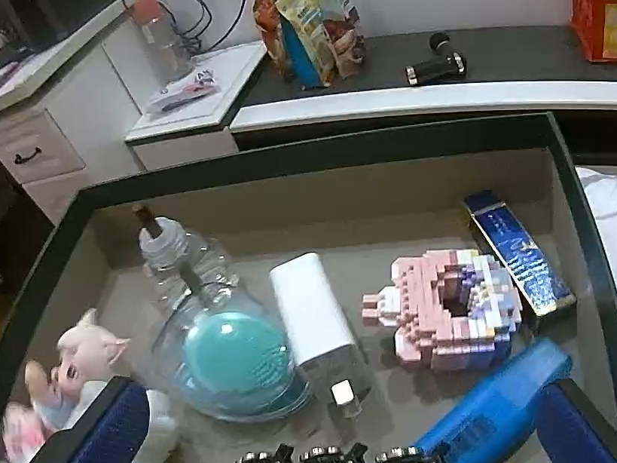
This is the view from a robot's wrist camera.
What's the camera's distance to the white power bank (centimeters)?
16.4

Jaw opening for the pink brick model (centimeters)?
6.4

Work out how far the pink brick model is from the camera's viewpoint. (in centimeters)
18.6

